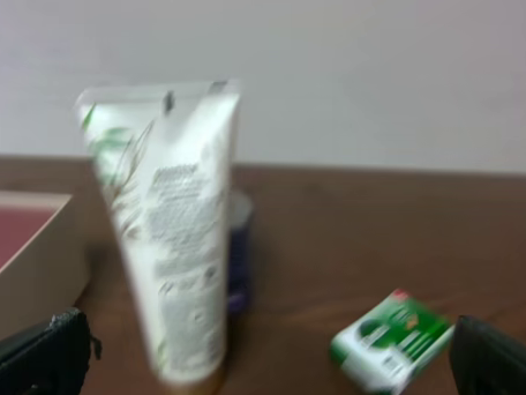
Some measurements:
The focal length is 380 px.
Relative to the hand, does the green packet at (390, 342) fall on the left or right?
Relative to the gripper, the green packet at (390, 342) is on the right.

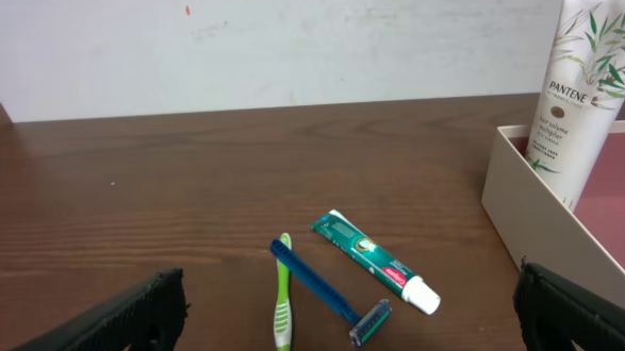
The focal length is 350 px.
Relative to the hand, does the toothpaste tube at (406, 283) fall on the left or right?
Relative to the gripper, the toothpaste tube at (406, 283) is on the right.

